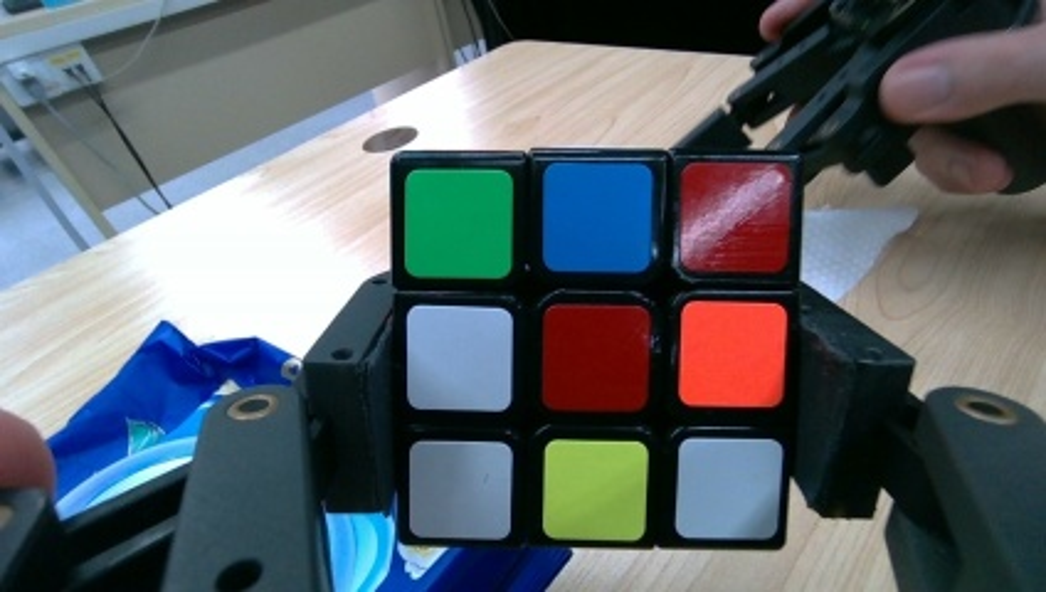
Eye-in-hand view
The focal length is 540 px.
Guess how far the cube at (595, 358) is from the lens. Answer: Around 8.0 cm
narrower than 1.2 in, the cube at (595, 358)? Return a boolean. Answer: False
